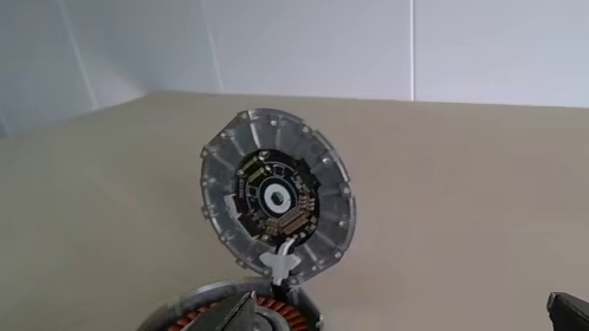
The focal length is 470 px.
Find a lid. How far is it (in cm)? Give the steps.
Position in the image: (277, 192)
Endpoints: (230, 123), (326, 268)
Size in pixels = sqrt((326 - 230)**2 + (268 - 123)**2) = 174 px
Real size ~ 8.9 cm
Depth = focal length * real size / size in pixels = 470 * 8.9 / 174 = 24.0 cm
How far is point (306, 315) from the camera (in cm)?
24.0
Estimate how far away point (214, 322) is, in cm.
9.0
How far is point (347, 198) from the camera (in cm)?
22.4
